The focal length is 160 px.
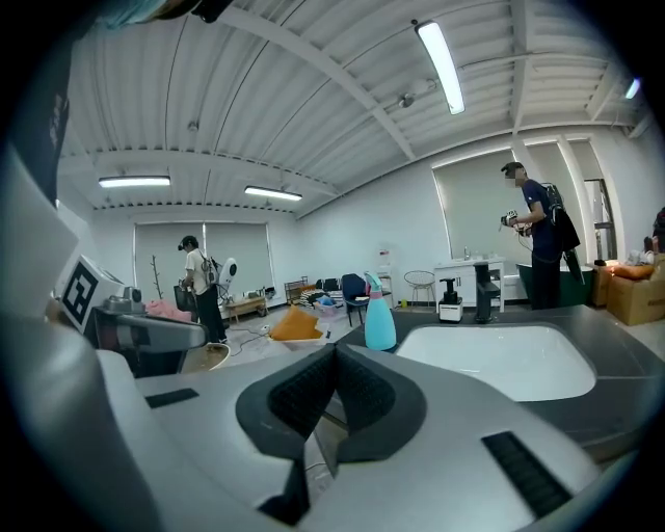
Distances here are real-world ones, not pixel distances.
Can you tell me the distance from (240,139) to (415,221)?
3.194 meters

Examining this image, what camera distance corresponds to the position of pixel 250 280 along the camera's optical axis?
4055 millimetres

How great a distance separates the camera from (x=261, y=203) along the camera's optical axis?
3.866 metres

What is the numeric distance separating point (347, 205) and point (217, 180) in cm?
292.8

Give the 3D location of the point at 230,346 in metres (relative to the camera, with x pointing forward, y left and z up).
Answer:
(2.057, 1.650, -1.264)

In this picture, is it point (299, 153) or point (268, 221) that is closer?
point (299, 153)

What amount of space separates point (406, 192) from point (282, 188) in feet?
8.785

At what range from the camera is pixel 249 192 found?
2481 mm

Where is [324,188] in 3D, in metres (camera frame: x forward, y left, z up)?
(3.405, 0.229, 1.805)

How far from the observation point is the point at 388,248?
316.4 centimetres

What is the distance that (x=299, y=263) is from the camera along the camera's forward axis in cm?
505.3

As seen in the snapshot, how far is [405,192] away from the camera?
2800 millimetres

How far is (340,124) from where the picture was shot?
5.694 ft

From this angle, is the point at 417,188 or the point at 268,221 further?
the point at 268,221

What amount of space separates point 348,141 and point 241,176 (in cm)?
195.4

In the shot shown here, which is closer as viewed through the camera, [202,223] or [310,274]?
[202,223]

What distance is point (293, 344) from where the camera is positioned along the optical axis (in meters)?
1.539

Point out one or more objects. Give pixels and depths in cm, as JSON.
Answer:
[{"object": "spray bottle", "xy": [378, 315], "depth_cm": 38.2}]
